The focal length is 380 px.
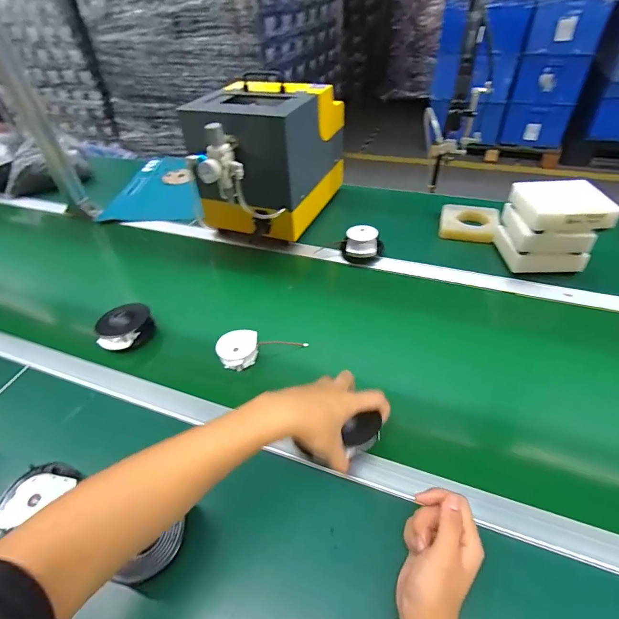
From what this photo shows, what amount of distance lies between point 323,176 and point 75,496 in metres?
0.823

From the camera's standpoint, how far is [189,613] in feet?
1.351

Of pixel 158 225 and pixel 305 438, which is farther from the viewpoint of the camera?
pixel 158 225

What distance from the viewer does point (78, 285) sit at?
1.499 meters

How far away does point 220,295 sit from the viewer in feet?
3.449

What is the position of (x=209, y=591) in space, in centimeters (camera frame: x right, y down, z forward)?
(-11.2, 31.8, 42.6)

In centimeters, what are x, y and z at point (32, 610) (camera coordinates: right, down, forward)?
(-17.4, 18.9, 23.8)

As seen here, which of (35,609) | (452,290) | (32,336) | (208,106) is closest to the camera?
(35,609)

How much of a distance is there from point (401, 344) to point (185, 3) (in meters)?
2.037

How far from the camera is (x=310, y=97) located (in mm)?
773

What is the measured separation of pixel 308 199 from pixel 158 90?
200.3 cm

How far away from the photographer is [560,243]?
2.292 feet

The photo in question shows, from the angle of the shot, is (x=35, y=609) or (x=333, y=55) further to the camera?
(x=333, y=55)

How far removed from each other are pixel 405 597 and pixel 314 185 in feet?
2.583

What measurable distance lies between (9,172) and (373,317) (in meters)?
1.163

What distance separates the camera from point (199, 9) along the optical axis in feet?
6.076

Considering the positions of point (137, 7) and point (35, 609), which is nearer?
point (35, 609)

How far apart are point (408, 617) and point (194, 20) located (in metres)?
2.428

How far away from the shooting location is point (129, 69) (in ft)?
7.181

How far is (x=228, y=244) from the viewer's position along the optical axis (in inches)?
37.96

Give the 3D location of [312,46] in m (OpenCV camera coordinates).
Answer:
(0.018, -1.551, 2.224)

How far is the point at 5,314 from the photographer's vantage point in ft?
3.760

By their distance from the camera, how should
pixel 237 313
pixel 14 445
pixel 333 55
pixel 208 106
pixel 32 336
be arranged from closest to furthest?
pixel 14 445, pixel 208 106, pixel 237 313, pixel 32 336, pixel 333 55
